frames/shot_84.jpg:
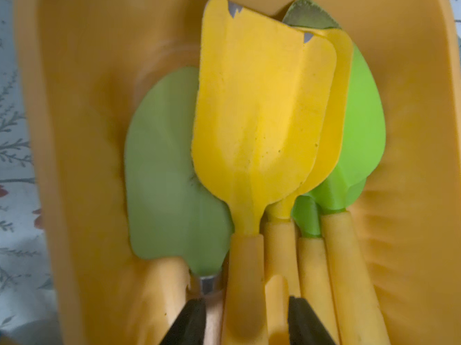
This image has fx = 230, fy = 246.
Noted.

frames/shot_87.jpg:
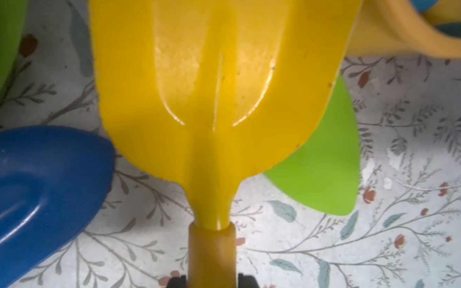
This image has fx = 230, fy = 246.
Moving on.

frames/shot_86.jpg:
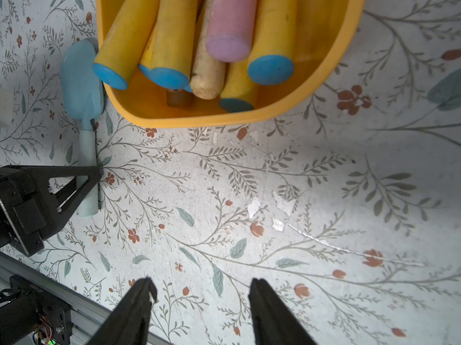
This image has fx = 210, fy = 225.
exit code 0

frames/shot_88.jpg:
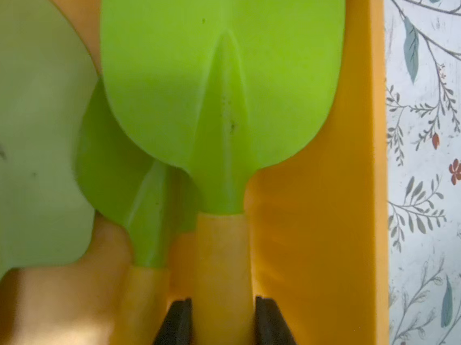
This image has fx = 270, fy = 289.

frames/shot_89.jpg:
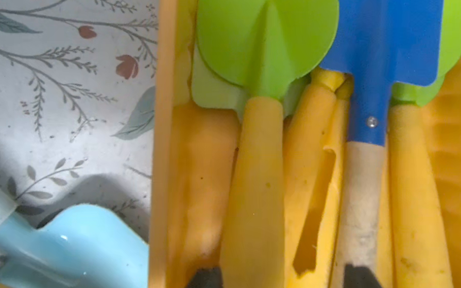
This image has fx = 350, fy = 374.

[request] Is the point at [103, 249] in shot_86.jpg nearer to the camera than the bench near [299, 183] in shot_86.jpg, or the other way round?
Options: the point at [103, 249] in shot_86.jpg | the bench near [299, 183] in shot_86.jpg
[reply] the bench near [299, 183] in shot_86.jpg
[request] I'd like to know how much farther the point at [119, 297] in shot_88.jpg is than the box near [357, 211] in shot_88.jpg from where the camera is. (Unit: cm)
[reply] 2.6 cm
